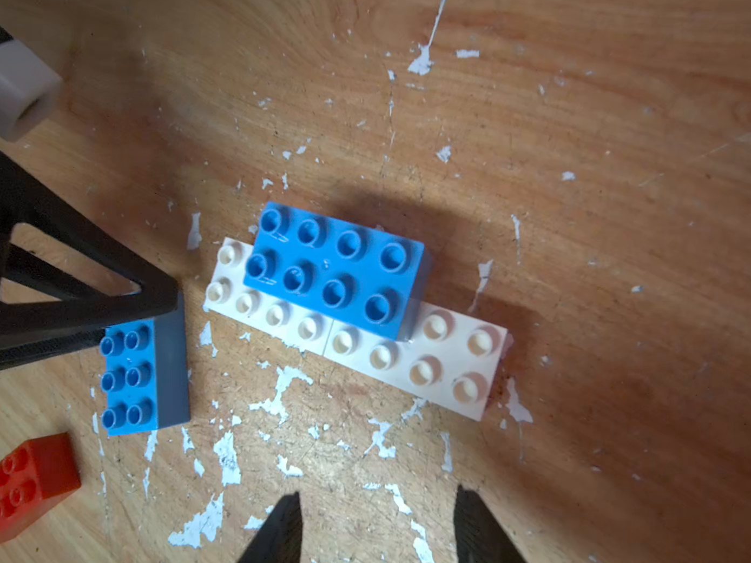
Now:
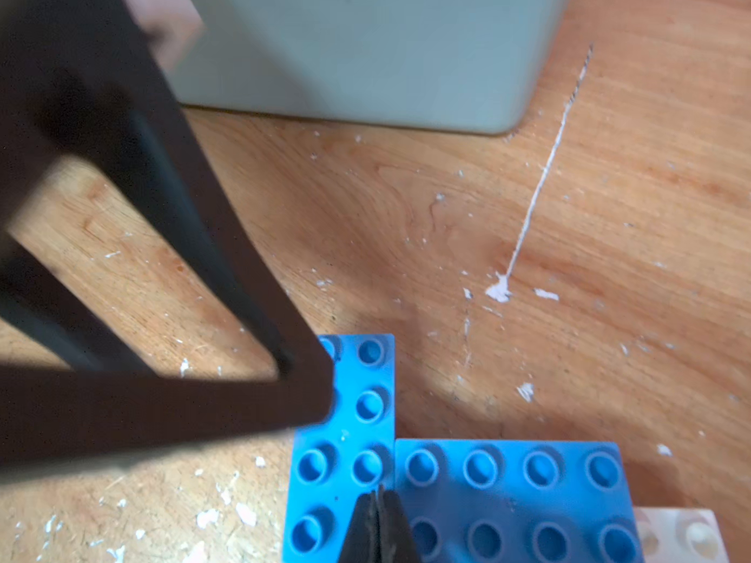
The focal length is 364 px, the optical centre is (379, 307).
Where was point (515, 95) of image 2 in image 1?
out of view
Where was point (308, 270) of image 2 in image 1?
[250, 94]
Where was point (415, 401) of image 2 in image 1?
[349, 186]
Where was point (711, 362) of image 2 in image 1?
[630, 78]
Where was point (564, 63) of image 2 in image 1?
out of view
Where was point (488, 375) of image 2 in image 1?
[411, 147]
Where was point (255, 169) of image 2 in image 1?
[190, 6]
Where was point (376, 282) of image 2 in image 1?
[309, 87]
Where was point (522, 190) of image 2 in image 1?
out of view
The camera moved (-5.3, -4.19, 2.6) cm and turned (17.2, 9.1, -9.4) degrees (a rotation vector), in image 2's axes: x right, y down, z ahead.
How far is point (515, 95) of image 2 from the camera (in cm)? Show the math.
In image 1: out of view, so can't triangulate
Depth by eye ≈ 17.9 cm
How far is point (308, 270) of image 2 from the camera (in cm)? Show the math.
In image 1: (250, 94)
Lens distortion: small, but non-square pixels can throw off triangulation
Depth by eye ≈ 18.5 cm
